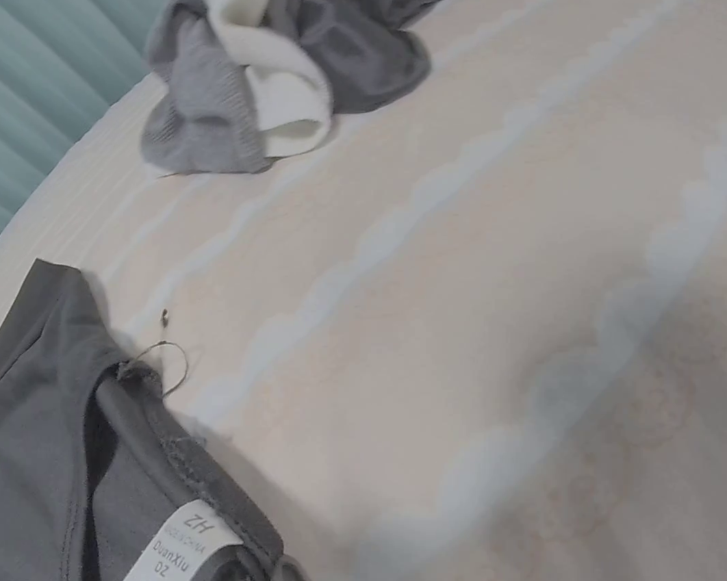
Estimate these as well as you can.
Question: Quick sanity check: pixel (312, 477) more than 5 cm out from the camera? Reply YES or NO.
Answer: YES

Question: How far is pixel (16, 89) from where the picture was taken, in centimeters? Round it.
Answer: ~80 cm

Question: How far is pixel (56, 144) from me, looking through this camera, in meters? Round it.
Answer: ~0.97 m

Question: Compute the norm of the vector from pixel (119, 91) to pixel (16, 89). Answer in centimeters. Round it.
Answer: ~38 cm

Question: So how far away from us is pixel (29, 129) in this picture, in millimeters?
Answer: ~883 mm

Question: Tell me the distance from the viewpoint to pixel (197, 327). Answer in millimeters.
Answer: ~137 mm

